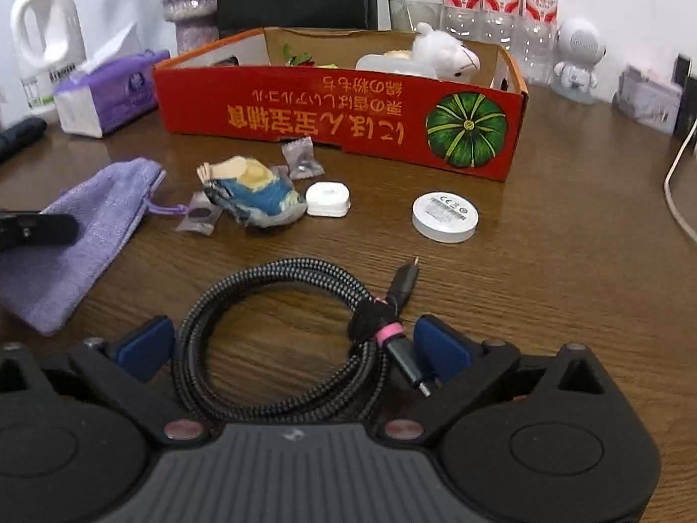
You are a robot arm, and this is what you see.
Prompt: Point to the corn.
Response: can't see any corn

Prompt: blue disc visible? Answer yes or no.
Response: no

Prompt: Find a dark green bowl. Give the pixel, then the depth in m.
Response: not in frame

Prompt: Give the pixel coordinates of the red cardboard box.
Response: (344, 115)

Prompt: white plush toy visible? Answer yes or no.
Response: yes

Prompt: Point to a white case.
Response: (328, 199)

